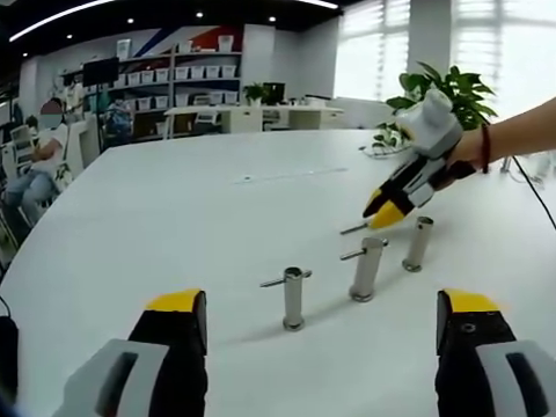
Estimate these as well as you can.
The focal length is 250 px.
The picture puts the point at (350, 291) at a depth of 0.23 m.
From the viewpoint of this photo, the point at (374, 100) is 3.18 m away.
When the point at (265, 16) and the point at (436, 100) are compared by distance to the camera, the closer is the point at (436, 100).
